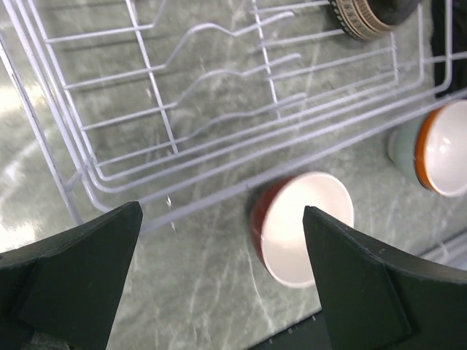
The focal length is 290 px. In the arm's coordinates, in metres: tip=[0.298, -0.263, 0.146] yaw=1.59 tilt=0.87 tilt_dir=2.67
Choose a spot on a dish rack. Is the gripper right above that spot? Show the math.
Dish rack: pixel (166, 147)
Where the gripper would land: (157, 178)
Offset right in the image ≈ 0.008 m
Offset up in the image ≈ 0.029 m
Image right, in the arm's axes = (cos(yaw), sin(yaw)) = (cos(1.59), sin(1.59)) = (-0.019, 1.000)
Image up, in the arm's axes = (-sin(yaw), cos(yaw)) = (-1.000, -0.019)
Move = offset right × image right + offset up × image up = 0.008 × (-0.019, 1.000) + 0.029 × (-1.000, -0.019) = (-0.029, 0.007) m
New position = tip + move = (0.298, -0.263) + (-0.029, 0.007) = (0.269, -0.256) m
Distance to move = √((-0.029)² + 0.007²) = 0.030 m
Lined up (within 0.02 m)? 0.030 ≥ 0.02, so no
